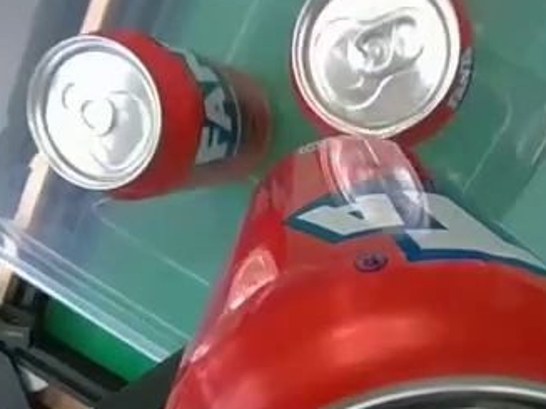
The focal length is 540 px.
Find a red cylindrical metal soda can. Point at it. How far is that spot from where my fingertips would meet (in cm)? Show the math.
Where the fingertips would meet: at (383, 367), depth ≈ 11.0 cm
Red cylindrical metal soda can: at (149, 117), depth ≈ 19.0 cm
Ahead = object depth - fingertip depth = 19.0 - 11.0 = 8.0 cm
Right of the fingertips ≈ -7.5 cm
Down from the fingertips ≈ -7.4 cm
Distance = √(ahead² + right² + down²) = √(8.0² + (-7.5)² + (-7.4)²) = 13.2 cm
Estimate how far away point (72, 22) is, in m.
0.318
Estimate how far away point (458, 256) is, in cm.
7.2
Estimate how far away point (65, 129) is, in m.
0.194
